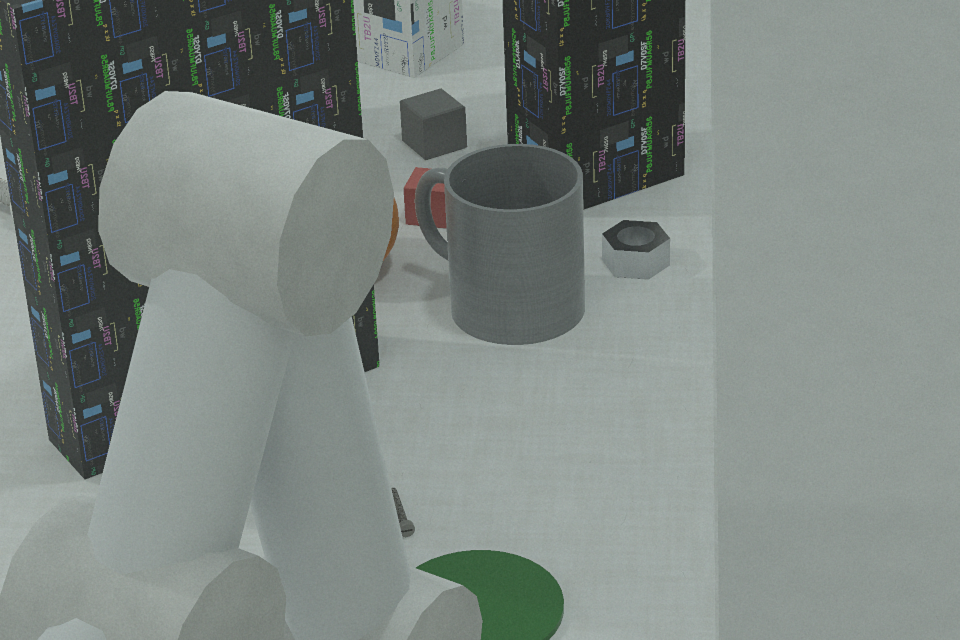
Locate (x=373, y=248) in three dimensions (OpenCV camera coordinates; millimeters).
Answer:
(-40, -27, 939)

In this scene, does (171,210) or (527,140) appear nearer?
(171,210)

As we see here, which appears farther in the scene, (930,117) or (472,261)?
(930,117)

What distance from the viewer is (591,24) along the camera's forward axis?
161.0 cm

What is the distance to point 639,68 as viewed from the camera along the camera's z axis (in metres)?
1.649

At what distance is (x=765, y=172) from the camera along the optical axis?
3531 millimetres

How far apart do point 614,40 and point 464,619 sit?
63.0 cm

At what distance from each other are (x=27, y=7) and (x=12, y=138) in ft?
0.302

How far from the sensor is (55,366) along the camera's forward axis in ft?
4.648

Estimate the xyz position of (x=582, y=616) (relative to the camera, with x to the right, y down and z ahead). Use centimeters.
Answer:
(5.4, 15.6, 132.0)

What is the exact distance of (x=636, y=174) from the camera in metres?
1.690

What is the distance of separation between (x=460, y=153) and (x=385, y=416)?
0.324 metres

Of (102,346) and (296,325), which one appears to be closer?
(296,325)

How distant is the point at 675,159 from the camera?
67.03 inches

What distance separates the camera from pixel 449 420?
147.7cm

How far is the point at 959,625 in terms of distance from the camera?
2683 mm

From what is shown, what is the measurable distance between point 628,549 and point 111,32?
15.49 inches
